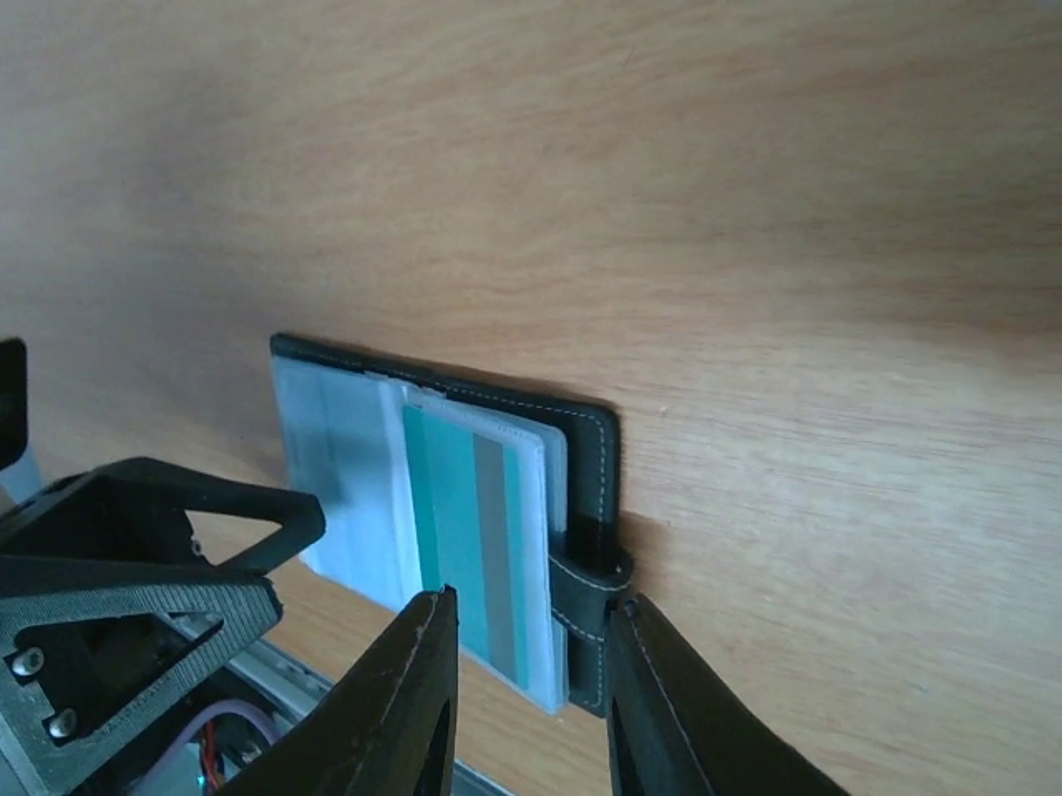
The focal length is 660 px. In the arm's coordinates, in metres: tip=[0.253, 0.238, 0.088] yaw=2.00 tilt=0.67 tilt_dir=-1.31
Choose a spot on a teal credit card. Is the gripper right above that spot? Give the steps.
Teal credit card: pixel (470, 509)
Spot straight below the gripper: (736, 449)
Error right in the picture ~ -0.074 m
Error up in the picture ~ -0.036 m
Picture right, in the arm's axes = (cos(yaw), sin(yaw)) = (cos(2.00), sin(2.00)) = (-0.416, 0.909)
Picture up, in the arm's axes = (-sin(yaw), cos(yaw)) = (-0.909, -0.416)
Move = error right * picture right + error up * picture up = -0.074 * (-0.416, 0.909) + (-0.036) * (-0.909, -0.416) = (0.064, -0.052) m
Goal = tip + move = (0.253, 0.238) + (0.064, -0.052) = (0.317, 0.186) m
Distance to move = sqrt(0.064**2 + (-0.052)**2) = 0.082 m
Lined up (within 0.02 m)? 0.082 >= 0.02, so no
